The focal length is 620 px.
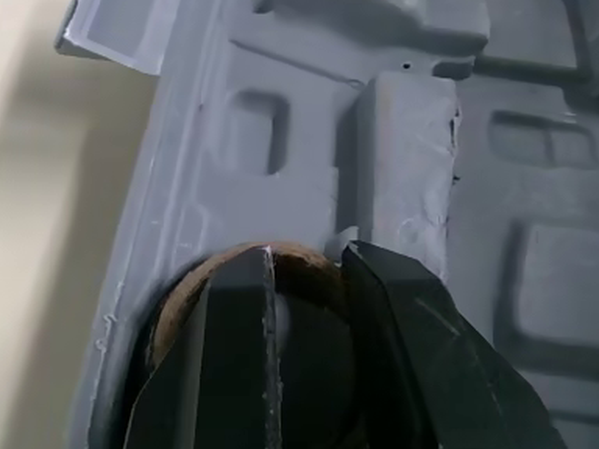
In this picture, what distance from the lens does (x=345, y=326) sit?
10.3 cm

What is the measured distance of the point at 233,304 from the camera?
0.248 feet

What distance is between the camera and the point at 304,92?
13.7 cm

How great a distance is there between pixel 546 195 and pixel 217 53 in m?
0.078

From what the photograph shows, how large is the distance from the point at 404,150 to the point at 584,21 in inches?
2.96

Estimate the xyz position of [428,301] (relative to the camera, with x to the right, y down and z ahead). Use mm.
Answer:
(16, 9, 78)

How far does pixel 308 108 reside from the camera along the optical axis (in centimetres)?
13.5

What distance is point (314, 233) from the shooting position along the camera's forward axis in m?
0.118

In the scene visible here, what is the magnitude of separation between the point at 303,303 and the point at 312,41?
7.1 cm

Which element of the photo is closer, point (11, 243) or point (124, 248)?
point (124, 248)

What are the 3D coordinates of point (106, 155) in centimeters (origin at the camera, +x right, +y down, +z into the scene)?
(-4.3, -1.5, 13.5)

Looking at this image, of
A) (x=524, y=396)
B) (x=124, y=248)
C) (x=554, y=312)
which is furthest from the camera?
(x=554, y=312)

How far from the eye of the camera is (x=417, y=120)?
129mm

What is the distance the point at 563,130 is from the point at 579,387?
0.199 ft

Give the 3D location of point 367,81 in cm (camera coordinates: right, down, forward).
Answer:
(1.6, -3.3, 14.3)

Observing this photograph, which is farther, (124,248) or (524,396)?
(124,248)

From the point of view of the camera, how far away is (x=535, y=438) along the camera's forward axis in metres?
0.063

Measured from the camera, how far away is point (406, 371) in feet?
0.221

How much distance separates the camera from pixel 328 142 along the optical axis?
132 mm

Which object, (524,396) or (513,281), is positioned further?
(513,281)

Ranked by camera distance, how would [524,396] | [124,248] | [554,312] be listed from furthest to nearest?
[554,312]
[124,248]
[524,396]

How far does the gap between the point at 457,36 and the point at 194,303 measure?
96 millimetres
